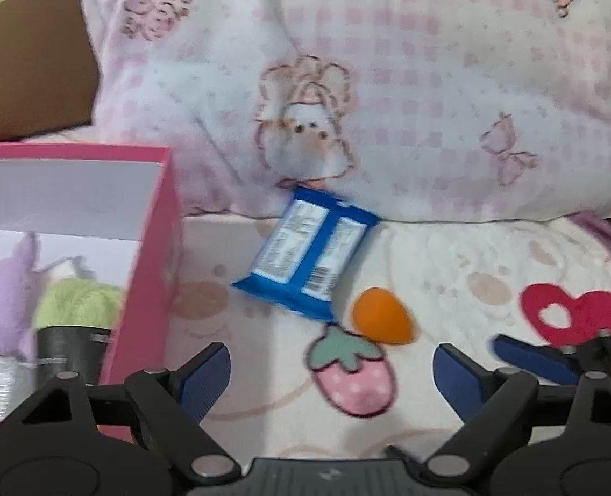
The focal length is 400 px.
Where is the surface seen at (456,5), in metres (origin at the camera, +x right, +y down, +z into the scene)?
(0.142, -0.236, 0.317)

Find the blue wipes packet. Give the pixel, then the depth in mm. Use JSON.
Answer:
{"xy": [306, 258], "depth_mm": 328}

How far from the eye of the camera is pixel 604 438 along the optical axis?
53mm

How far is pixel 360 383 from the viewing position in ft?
0.94

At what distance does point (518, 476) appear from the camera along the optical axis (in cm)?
5.0

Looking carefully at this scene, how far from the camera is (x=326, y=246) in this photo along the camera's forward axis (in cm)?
33.8

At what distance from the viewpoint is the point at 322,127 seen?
34.3 centimetres

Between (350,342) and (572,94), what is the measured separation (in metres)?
0.36

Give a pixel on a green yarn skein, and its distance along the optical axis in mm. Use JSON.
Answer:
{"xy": [79, 317], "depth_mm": 206}

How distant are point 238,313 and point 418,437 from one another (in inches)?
6.61

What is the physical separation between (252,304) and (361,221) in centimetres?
12.4

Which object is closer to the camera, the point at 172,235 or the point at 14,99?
the point at 172,235

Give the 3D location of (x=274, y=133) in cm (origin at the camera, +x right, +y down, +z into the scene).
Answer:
(-2.8, -9.9, 33.8)

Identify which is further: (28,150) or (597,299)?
(597,299)

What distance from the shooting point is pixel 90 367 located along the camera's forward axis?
0.19m

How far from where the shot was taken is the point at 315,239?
1.121ft

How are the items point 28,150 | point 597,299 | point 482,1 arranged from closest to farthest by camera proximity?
point 28,150 → point 482,1 → point 597,299

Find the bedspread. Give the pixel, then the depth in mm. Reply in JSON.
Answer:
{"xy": [474, 268], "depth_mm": 370}

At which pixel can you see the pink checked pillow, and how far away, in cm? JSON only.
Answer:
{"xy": [377, 70], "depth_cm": 34.1}

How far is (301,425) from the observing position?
26.0 centimetres

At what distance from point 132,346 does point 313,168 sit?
0.753 feet
